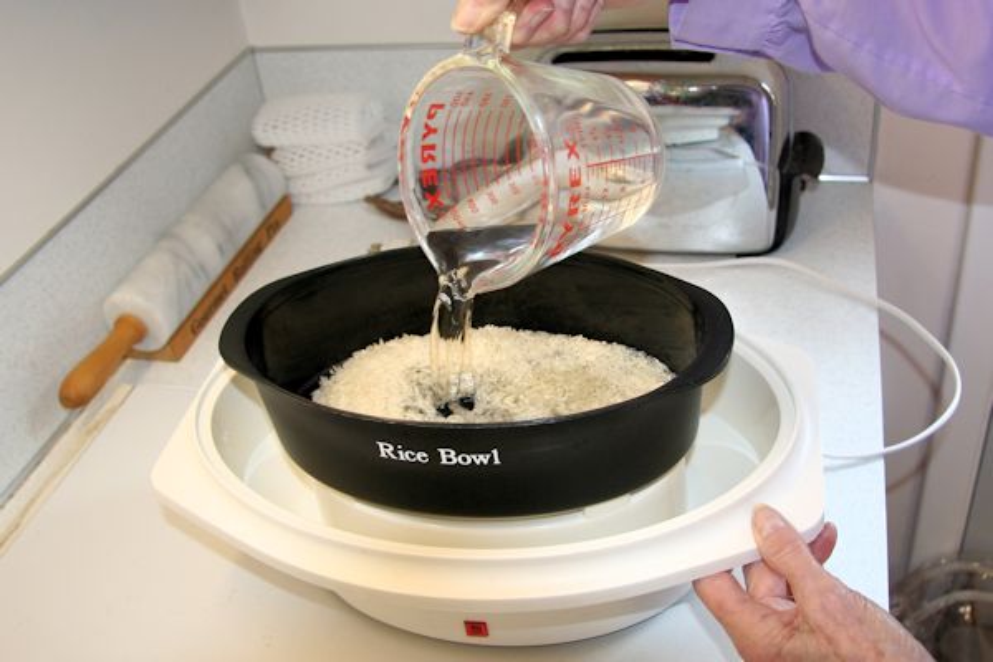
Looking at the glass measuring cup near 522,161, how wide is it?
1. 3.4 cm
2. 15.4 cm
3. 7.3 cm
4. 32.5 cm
2. 15.4 cm
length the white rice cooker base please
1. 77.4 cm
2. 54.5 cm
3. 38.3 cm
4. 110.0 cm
3. 38.3 cm
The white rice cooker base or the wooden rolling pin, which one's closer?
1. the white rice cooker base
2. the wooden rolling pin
1. the white rice cooker base
